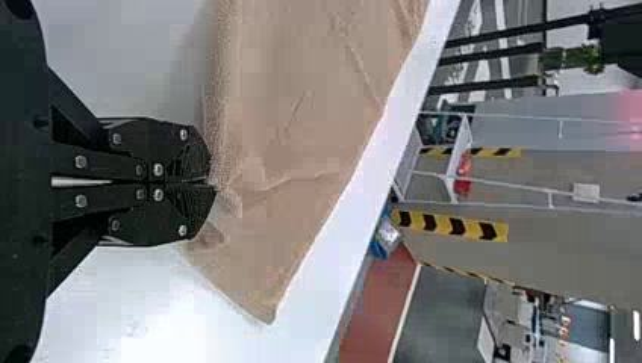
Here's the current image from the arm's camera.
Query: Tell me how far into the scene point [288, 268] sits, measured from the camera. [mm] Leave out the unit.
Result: 410
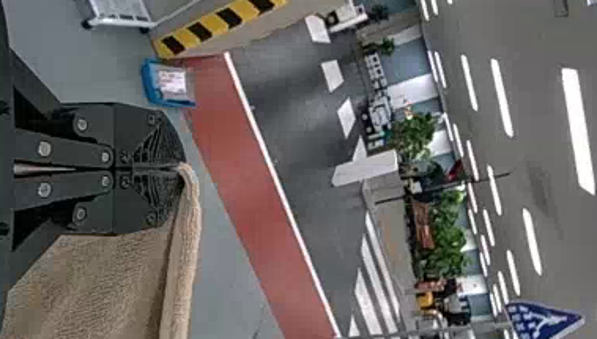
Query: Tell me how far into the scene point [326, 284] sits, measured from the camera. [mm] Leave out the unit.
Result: 3505
